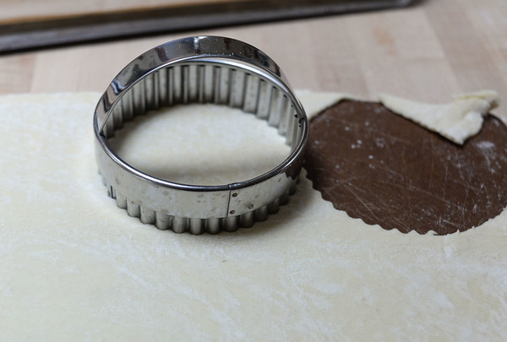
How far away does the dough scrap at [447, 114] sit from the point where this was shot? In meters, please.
0.442 meters.
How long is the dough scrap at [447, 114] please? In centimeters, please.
5.3 centimeters.
